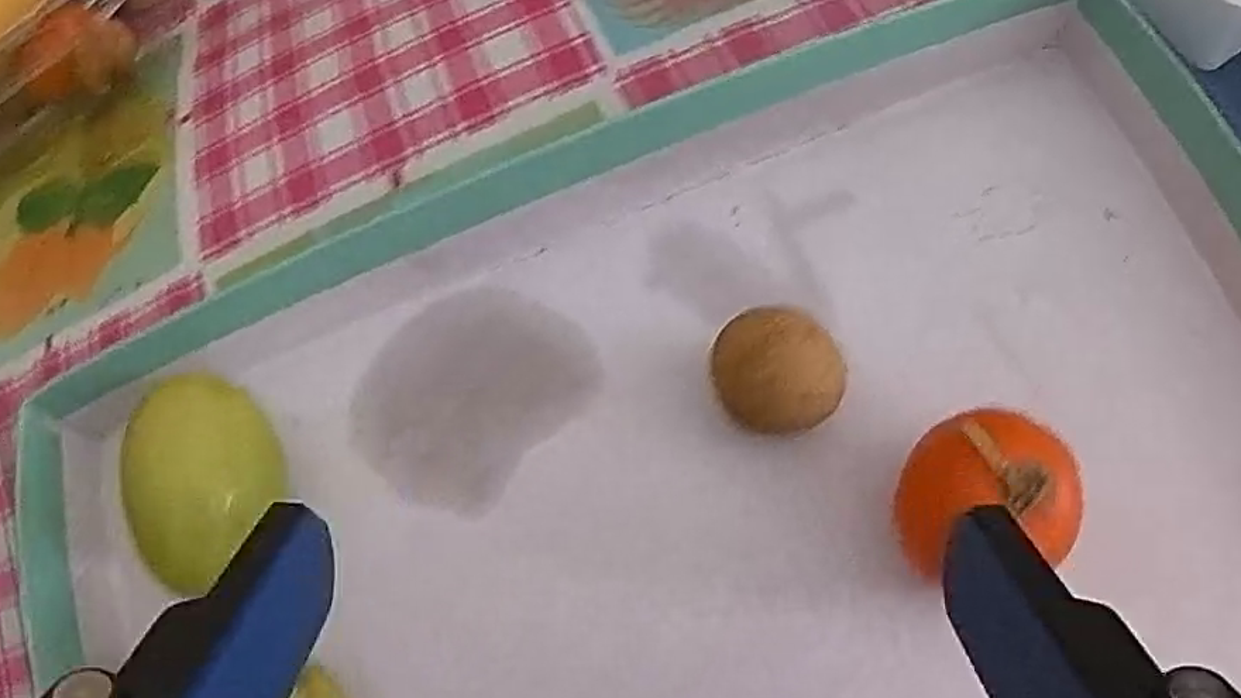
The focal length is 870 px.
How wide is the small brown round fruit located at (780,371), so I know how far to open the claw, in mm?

Best guess: 26 millimetres.

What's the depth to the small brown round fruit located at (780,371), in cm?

Estimated at 16 centimetres.

